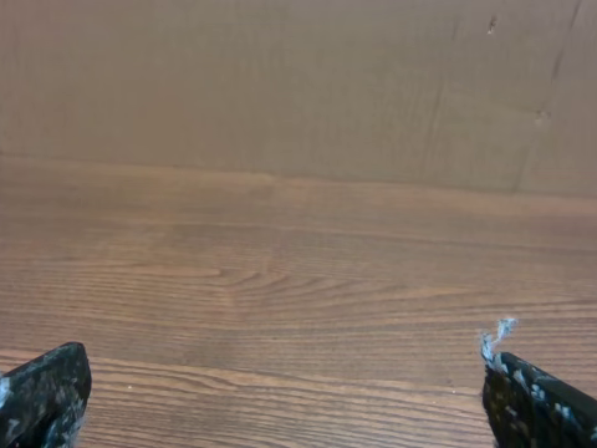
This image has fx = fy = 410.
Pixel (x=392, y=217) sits 20.8 in from the camera.
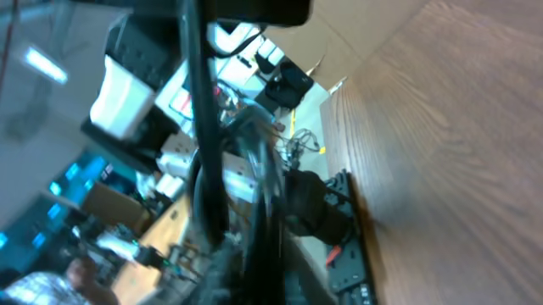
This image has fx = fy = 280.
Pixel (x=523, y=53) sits 16.3 in from the camera.
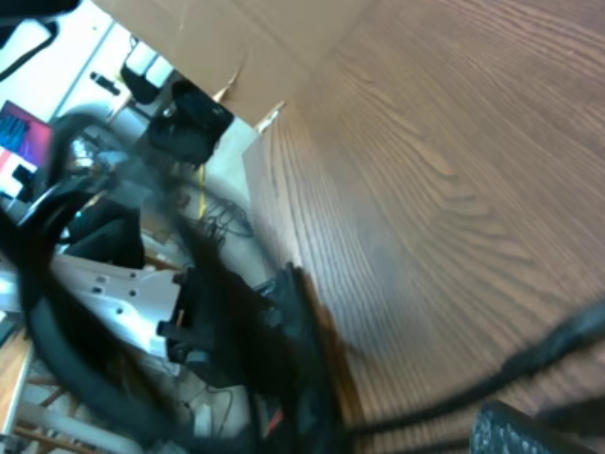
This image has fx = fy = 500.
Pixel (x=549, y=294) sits 14.7 in from the camera.
